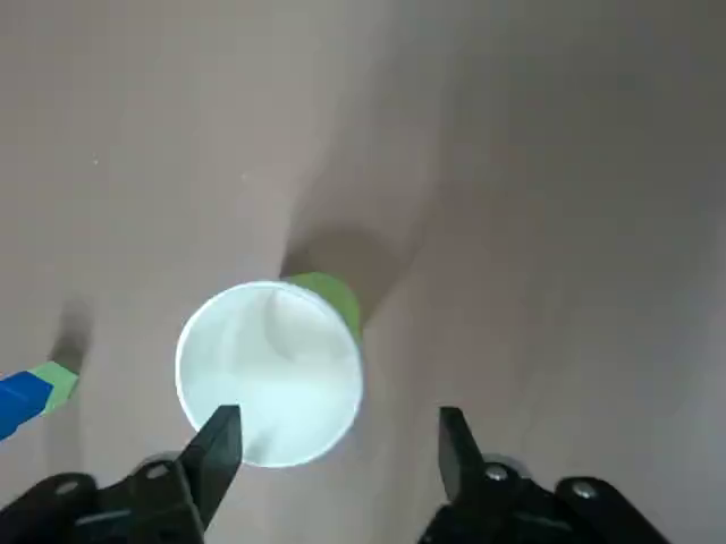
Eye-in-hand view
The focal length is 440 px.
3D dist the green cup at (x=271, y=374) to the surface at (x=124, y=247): 12.0 cm
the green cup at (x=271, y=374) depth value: 23.0 cm
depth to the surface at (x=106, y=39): 24.2 cm
